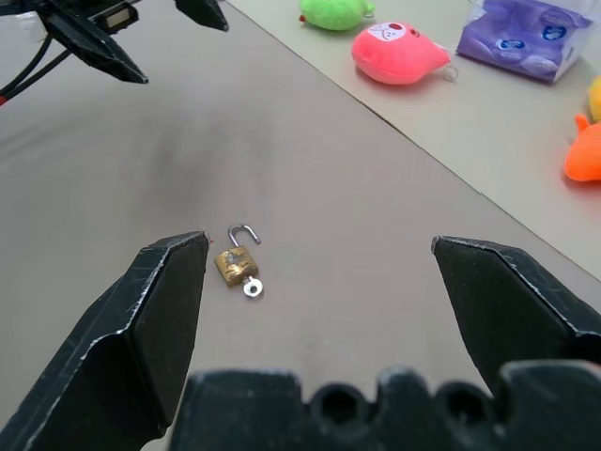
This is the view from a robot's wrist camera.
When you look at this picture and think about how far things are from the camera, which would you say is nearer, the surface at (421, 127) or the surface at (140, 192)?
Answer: the surface at (140, 192)
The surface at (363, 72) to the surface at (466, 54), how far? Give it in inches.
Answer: approx. 5.6 inches
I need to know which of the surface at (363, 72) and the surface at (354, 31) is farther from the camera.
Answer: the surface at (354, 31)
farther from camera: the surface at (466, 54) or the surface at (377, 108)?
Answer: the surface at (466, 54)
